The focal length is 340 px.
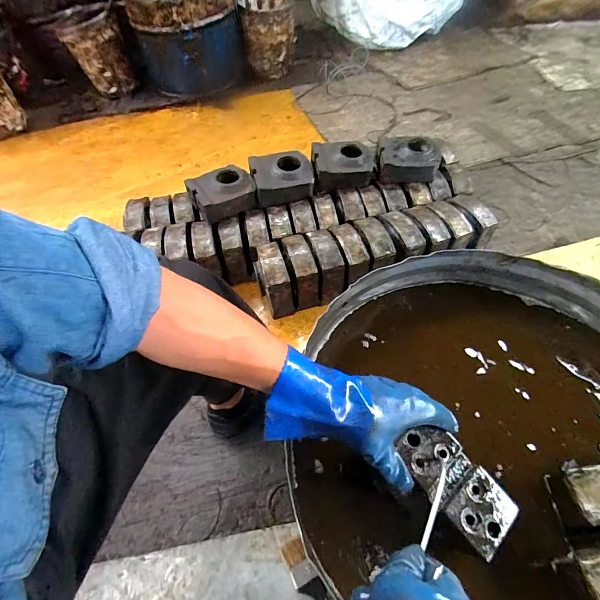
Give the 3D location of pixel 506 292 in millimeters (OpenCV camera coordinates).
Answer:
(390, -14, 644)

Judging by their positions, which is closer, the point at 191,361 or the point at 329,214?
the point at 191,361

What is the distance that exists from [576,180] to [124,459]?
5.944 ft

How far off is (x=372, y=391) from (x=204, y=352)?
0.206 metres

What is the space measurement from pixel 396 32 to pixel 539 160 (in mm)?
1375

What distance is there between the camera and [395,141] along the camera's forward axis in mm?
1138

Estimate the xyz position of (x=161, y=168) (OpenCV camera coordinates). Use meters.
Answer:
(-0.679, -0.644, 1.664)

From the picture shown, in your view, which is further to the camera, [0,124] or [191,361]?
[0,124]

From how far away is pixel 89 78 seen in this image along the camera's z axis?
211.7 centimetres

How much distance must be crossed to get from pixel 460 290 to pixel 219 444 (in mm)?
645

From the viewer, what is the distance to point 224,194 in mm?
1048

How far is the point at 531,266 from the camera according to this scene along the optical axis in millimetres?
583

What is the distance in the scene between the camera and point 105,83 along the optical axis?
2098 millimetres

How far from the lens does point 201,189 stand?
1051 mm

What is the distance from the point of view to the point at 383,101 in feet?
6.314

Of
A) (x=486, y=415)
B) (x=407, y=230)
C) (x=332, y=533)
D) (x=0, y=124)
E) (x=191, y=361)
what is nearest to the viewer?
(x=191, y=361)

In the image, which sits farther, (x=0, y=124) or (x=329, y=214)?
(x=0, y=124)

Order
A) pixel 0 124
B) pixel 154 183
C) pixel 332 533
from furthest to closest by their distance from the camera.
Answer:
pixel 0 124
pixel 154 183
pixel 332 533

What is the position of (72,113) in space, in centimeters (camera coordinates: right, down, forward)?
(-150.2, -123.1, 224.7)

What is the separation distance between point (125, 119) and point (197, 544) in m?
2.202

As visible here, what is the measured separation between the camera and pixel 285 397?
0.369m

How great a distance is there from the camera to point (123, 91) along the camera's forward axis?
2140 millimetres

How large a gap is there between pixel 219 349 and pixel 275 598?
0.586m
